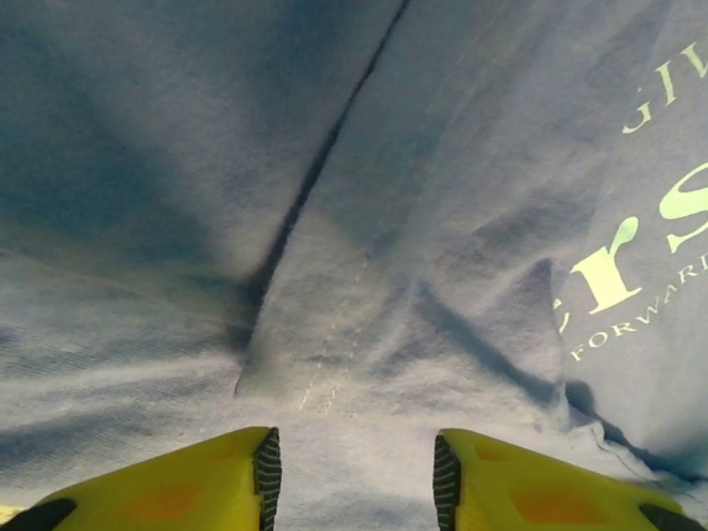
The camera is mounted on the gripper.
pixel (576,441) or pixel (273,325) nearer camera:
pixel (273,325)
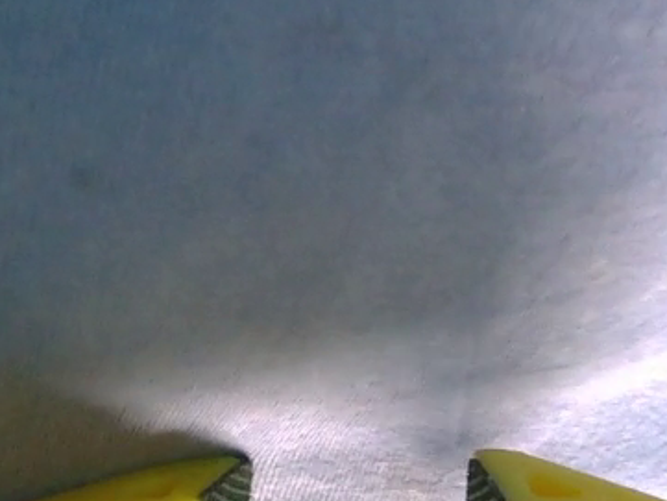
pixel (357,305) or pixel (21,209) nearer camera:
pixel (21,209)
